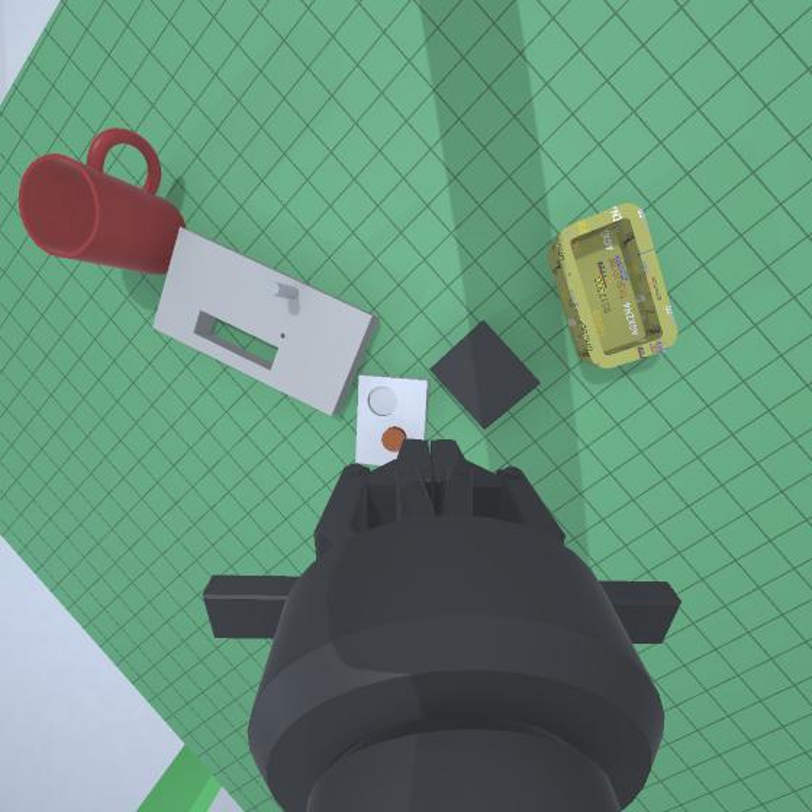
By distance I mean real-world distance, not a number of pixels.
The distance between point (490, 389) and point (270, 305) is 7.6 in.
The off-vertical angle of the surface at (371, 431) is 90°.
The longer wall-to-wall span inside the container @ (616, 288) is 3.3 in.
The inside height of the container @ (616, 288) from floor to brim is 1.1 in.
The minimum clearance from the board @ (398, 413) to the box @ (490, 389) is 0.4 in.
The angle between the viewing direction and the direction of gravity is 15°.
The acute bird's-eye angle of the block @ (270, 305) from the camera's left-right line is 24°.
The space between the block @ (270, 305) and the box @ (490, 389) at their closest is 2.4 in.
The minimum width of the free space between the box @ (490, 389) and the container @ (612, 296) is 1.4 in.
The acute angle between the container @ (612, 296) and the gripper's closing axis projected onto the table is 68°.
